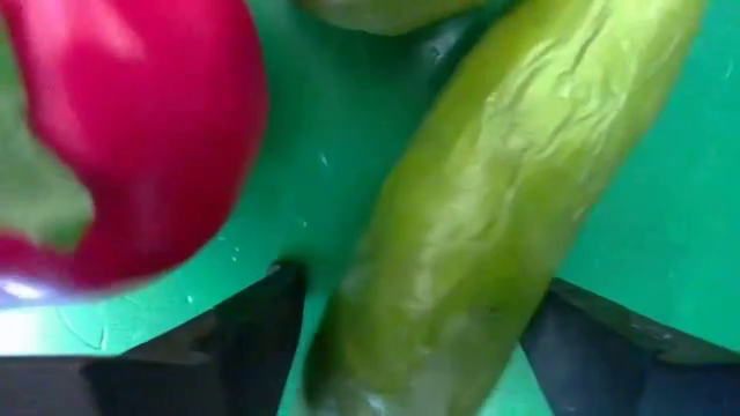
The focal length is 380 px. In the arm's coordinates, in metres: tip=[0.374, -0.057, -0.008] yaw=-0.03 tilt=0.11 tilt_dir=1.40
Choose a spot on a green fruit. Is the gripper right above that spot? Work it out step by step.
Green fruit: at (548, 105)
Spot straight below the gripper: (407, 276)
Error right in the picture ≈ 0.018 m
Error up in the picture ≈ 0.047 m
Picture right, in the arm's axes = (cos(yaw), sin(yaw)) = (cos(-0.03), sin(-0.03)) = (1.000, -0.030)
Picture up, in the arm's axes = (-sin(yaw), cos(yaw)) = (0.030, 1.000)
Move = error right · picture right + error up · picture up = 0.018 · (1.000, -0.030) + 0.047 · (0.030, 1.000) = (0.019, 0.046) m
Goal = tip + move = (0.374, -0.057) + (0.019, 0.046) = (0.393, -0.011) m
Distance to move = √(0.019² + 0.046²) = 0.050 m
Lined up (within 0.02 m)? 0.050 ≥ 0.02, so no
